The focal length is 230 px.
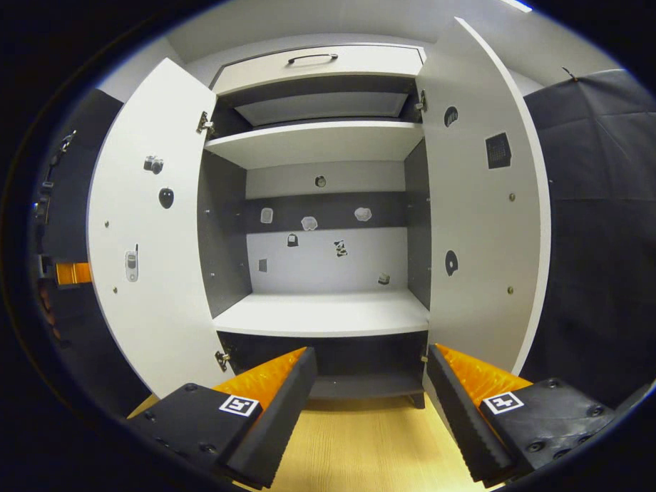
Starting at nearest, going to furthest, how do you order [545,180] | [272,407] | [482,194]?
[272,407], [545,180], [482,194]

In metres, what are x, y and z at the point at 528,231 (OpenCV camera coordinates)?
(0.153, -0.014, 0.126)

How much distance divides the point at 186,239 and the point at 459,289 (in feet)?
1.48

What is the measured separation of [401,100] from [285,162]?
36.2 centimetres

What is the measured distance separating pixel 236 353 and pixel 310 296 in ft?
0.88

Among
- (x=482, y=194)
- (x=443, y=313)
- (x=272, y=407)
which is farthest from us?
(x=443, y=313)

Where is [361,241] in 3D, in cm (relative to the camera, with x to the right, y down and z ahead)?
(9.0, -1.4, 60.1)

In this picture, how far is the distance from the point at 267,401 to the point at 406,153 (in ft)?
1.94

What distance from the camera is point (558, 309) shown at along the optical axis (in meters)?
0.47

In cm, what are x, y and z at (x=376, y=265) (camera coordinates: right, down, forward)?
(13.1, 6.1, 60.5)

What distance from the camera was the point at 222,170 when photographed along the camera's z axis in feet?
1.59

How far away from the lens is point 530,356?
55.7 cm

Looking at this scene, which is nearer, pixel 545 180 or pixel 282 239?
pixel 545 180

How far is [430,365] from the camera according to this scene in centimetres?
12.6

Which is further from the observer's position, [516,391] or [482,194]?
[482,194]

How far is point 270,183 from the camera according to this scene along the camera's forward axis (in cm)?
61.0

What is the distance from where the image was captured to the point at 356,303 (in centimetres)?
52.4

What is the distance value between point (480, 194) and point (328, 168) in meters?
0.46

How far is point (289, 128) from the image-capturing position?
0.38 metres

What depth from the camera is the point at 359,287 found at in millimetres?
617

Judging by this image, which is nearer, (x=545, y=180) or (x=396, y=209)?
(x=545, y=180)

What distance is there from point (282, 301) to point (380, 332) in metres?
0.28

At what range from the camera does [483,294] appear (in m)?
0.20
